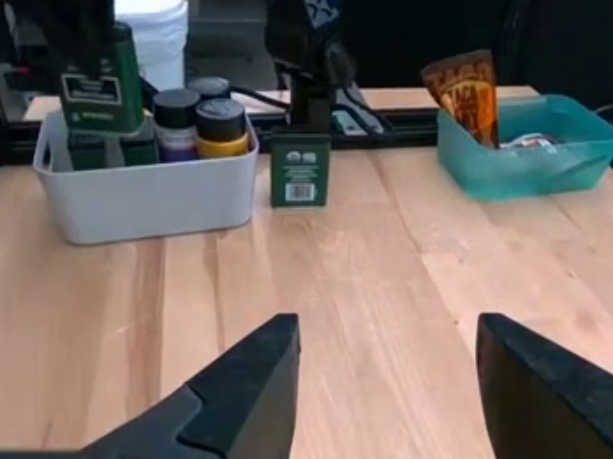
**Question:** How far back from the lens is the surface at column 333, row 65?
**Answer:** About 631 millimetres from the camera.

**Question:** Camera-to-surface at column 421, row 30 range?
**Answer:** It's about 1417 millimetres away.

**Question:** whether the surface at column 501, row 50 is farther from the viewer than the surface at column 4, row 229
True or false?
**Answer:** true

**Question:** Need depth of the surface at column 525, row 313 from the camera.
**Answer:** I'd say 475 millimetres.

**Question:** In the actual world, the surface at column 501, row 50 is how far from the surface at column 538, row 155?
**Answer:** I'd say 868 millimetres.

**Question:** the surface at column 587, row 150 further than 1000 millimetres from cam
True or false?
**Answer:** false

